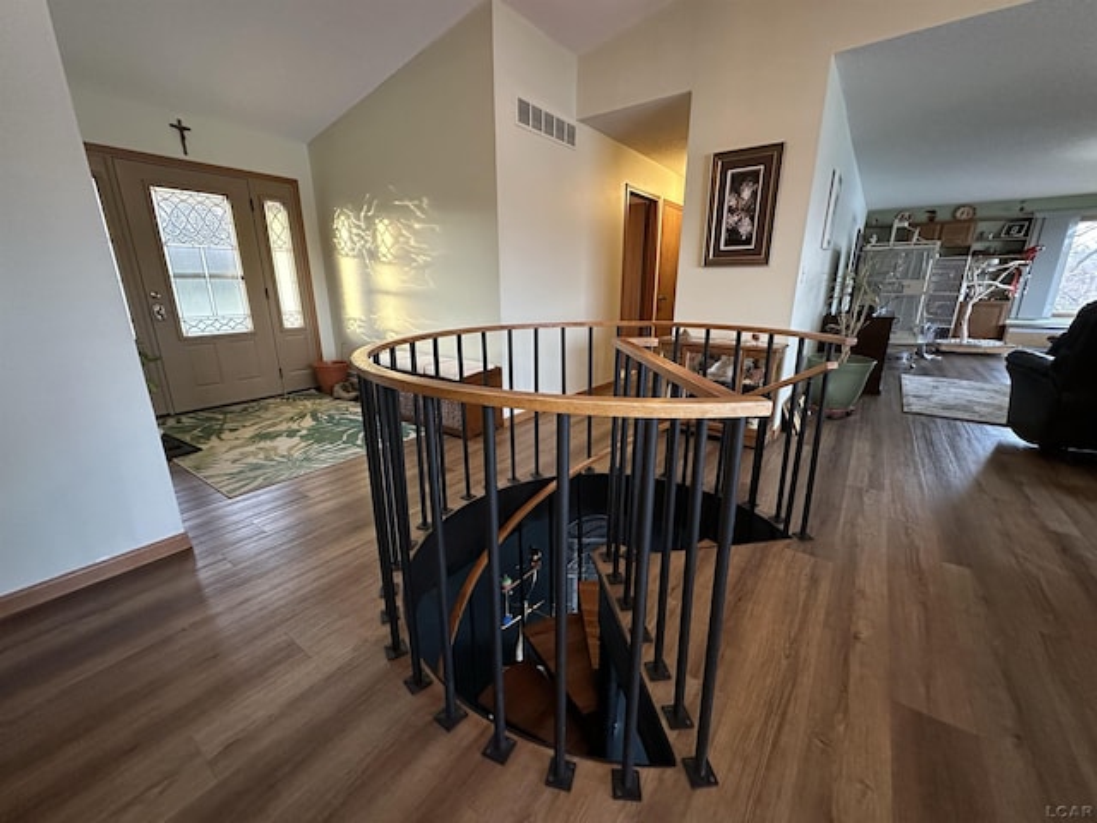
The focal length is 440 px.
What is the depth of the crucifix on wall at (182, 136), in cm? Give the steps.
Edge pixels: (170, 122), (187, 156)
Actual size ~ 32.6 cm
Size in pixels = sqrt((187 - 170)**2 + (156 - 122)**2) = 38 px
Distance = focal length * actual size / size in pixels = 440 * 32.6 / 38 = 377.5 cm
